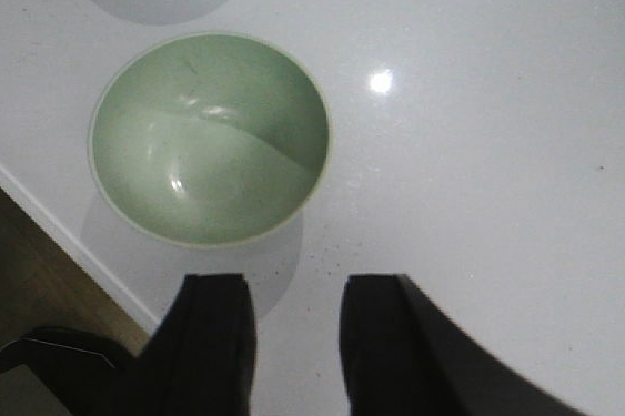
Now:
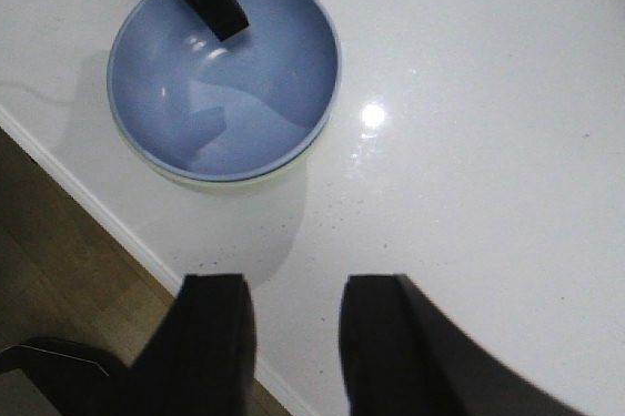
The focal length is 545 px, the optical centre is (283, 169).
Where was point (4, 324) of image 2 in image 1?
[10, 314]
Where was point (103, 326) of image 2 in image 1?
[108, 315]
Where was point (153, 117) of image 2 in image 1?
[140, 178]
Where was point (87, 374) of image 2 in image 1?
[92, 366]
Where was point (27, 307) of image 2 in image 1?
[31, 297]
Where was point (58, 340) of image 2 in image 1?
[63, 329]
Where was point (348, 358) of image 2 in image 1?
on the gripper
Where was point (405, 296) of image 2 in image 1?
on the gripper
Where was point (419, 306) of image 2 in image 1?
on the gripper
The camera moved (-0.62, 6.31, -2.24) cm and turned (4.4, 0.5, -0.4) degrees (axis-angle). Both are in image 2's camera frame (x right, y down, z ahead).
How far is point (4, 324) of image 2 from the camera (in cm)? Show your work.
Match in image 1: (10, 314)
Lens distortion: small
Corrected for the turn = (10, 314) rotated by (-4.4, -0.5, 0.4) degrees = (-4, 359)
Shift in y = 359 - 324 = 35 px
Pixels from centre = 359 - 169 = 190 px
Depth = (focal length * move down - pixels from centre * move ahead) / shift = (545 * 6.31 - 190 * (-2.24)) / 35 = (3438.95 - (-425.6)) / 35 = 3864.55 / 35 = 110.4 cm
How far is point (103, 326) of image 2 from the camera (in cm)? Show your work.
Match in image 1: (108, 315)
Lens distortion: small
Corrected for the turn = (108, 315) rotated by (-4.4, -0.5, 0.4) degrees = (97, 360)
Shift in y = 360 - 326 = 34 px
Pixels from centre = 360 - 169 = 191 px
Depth = (focal length * move down - pixels from centre * move ahead) / shift = (545 * 6.31 - 191 * (-2.24)) / 34 = (3438.95 - (-427.84)) / 34 = 3866.79 / 34 = 113.7 cm
